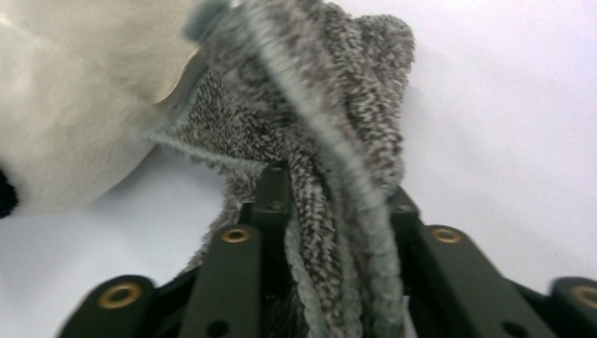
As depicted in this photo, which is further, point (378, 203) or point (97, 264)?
point (97, 264)

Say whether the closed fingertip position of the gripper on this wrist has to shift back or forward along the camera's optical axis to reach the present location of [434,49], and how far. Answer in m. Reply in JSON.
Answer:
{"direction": "forward", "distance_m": 0.045}

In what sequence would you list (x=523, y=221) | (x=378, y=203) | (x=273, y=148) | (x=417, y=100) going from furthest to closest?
1. (x=417, y=100)
2. (x=523, y=221)
3. (x=273, y=148)
4. (x=378, y=203)

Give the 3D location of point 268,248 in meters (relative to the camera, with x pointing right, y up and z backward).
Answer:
(-0.007, -0.019, -0.074)

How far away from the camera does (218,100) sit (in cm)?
11.8

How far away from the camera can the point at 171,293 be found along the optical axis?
62 mm

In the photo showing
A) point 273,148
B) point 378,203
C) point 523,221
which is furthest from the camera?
point 523,221

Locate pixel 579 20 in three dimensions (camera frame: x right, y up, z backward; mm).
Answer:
(133, 70, -145)

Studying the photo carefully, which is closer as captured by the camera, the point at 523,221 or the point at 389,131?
the point at 389,131

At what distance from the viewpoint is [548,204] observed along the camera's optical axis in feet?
0.411

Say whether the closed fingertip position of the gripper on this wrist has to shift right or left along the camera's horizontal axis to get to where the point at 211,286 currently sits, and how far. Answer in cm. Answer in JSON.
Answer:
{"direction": "left", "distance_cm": 2.4}

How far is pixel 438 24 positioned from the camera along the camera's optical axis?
0.162m

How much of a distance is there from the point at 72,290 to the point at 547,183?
0.748 feet

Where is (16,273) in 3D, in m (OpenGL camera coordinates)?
(-0.152, -0.057, -0.164)

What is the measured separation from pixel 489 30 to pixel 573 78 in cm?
4.4

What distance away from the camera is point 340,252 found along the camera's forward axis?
0.242ft

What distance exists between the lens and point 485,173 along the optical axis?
0.134 meters

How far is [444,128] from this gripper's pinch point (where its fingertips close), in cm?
7.3

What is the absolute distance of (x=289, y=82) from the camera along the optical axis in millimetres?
81

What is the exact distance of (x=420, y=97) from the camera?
151mm

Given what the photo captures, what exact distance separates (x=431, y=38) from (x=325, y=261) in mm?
142

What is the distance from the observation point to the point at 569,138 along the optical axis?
13.1 centimetres

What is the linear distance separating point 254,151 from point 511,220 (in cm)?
11.0

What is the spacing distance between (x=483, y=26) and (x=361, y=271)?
0.499 feet

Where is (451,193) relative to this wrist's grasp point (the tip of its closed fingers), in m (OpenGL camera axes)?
(0.059, -0.004, -0.023)

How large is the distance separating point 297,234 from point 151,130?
10.5cm

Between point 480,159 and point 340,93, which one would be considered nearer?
point 340,93
